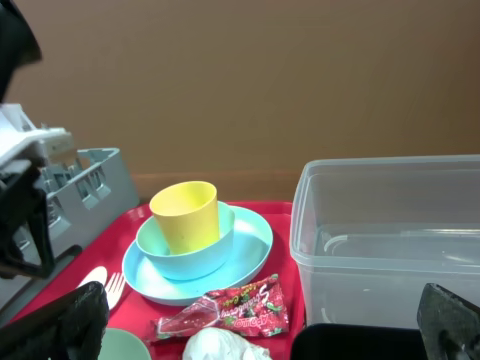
The small yellow plastic cup is the target; the vertical direction the bowl @ [191, 265] needs to travel in the image is up.
The way the red tray @ [136, 310] must go, vertically in the frame, to land at the small yellow plastic cup is up.
The gripper backs away from the small yellow plastic cup by moving to the right.
Vertical direction of the small yellow plastic cup from the light blue plate @ [176, 293] in the frame: up
From the camera's view, the red tray @ [136, 310] is located, with respect to the hand, on the left.
In the image, the sideways direction toward the light blue plate @ [176, 293] for the gripper is left.
